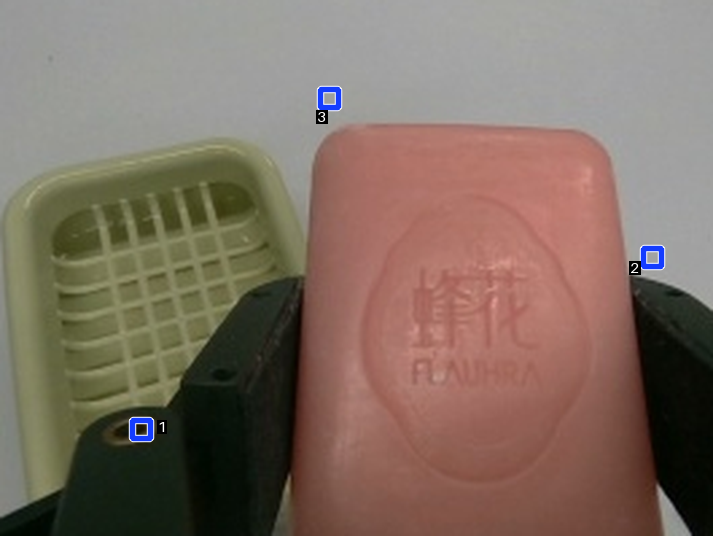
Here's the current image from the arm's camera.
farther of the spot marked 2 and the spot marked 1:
The spot marked 2
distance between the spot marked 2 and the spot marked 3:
0.151m
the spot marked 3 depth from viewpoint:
0.258m
